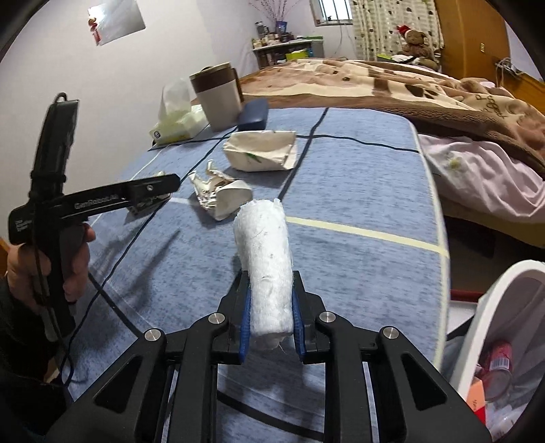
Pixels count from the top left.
how far behind point <379, 150>, depth-wise, is point <133, 174>? Answer: 143 mm
Now determine: point <217, 113> or point <378, 253>, which is farther from the camera? Answer: point <217, 113>
How far is point <149, 152> from where the picture was taken? Answer: 438 mm
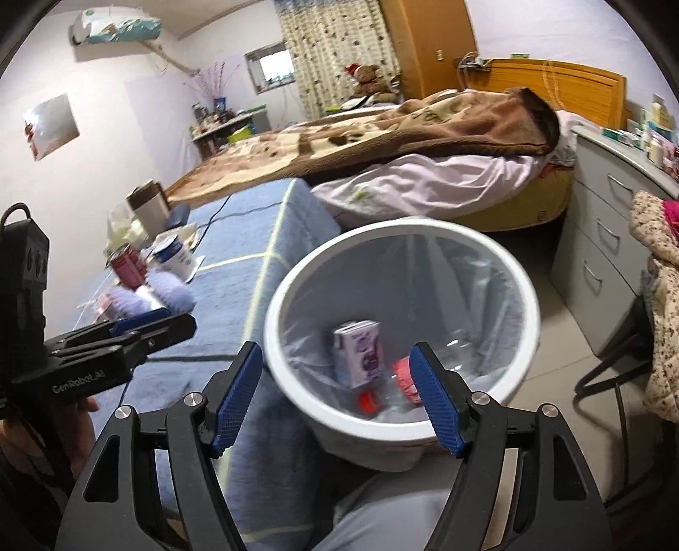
how far behind point <400, 489>, depth-wise, is point <157, 287>? Answer: 143 mm
Now determine: point <427, 94> or point <218, 437>, which is farther from the camera? Answer: point <427, 94>
How far is point <434, 112> from where the picture was taken? Answer: 799 mm
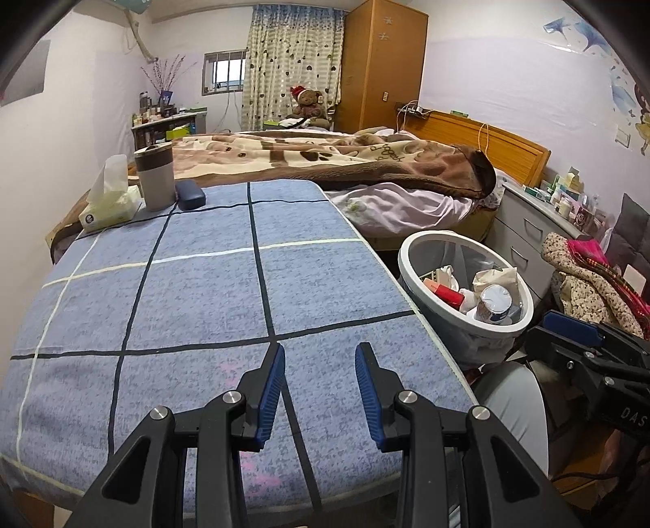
how far behind point <144, 451>, depth-wise, is point <469, 200>? Answer: 761 mm
Now determine: point <167, 110> or point <237, 260>, which is farther from the camera? Answer: point <167, 110>
How far is point <492, 381> from where the picture was taken? Answer: 275 mm
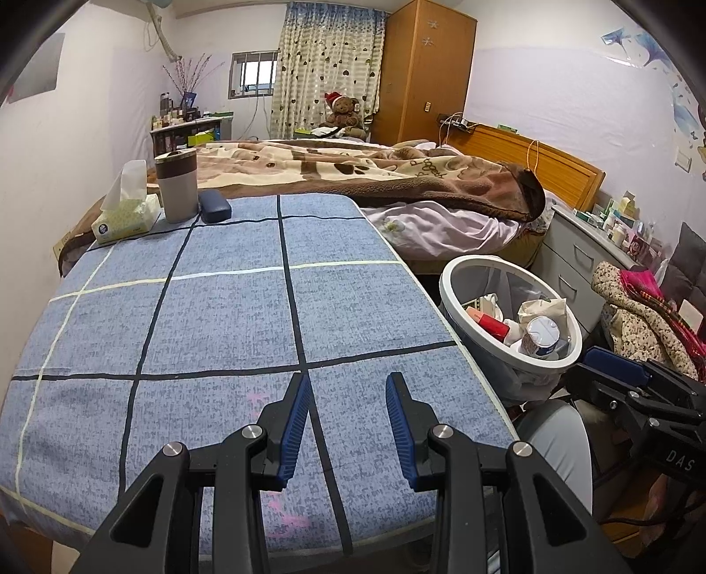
how far behind point <554, 355>, depth-wise, is point <225, 98>? Answer: 1592 mm
Now determine: point <401, 415> or point <321, 151>, which is farther from the camera? Answer: point <321, 151>
How far is point <347, 262> from where the picture was taken? Answer: 361 mm
